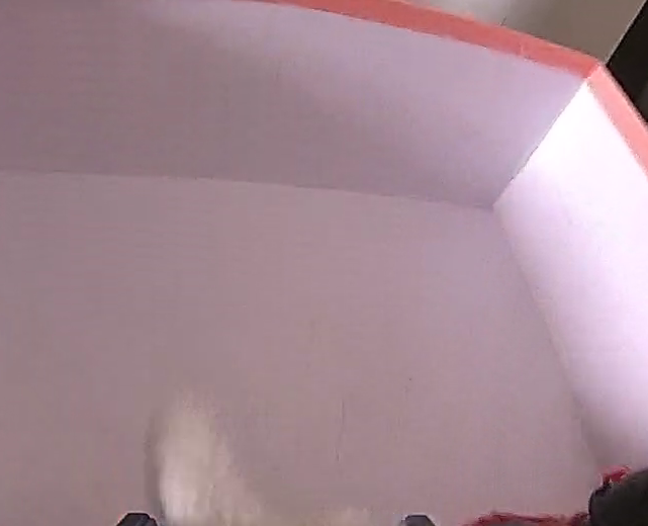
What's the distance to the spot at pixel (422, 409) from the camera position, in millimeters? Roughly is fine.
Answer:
337 millimeters.
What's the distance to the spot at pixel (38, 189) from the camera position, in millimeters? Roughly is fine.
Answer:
329 millimeters.
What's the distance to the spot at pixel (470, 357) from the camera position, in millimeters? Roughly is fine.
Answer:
368 millimeters.
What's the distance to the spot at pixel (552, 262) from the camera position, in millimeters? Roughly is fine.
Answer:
402 millimeters.
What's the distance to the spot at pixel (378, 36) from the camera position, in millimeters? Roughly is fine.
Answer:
329 millimeters.
